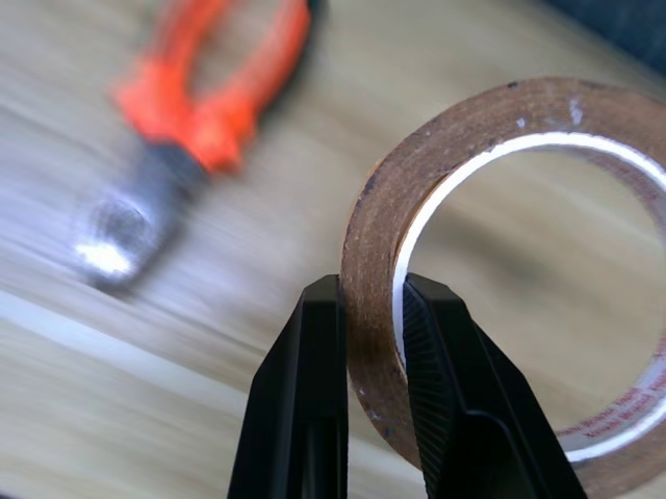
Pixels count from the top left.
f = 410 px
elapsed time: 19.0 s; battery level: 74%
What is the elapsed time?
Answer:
The elapsed time is 19.0 s.
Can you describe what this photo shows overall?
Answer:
A black two-fingered gripper holds the edge of a roll of brown tape above a light wood-grain surface. A blurry hand tool with orange handles and a metal head lies on the surface at the upper left. A dark area is visible in the top right corner.
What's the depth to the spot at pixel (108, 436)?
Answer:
144 mm.
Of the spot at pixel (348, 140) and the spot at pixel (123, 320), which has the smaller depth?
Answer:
The spot at pixel (123, 320).
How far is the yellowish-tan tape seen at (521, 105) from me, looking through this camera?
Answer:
99 mm.
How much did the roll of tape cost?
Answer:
Can't tell from the photo.
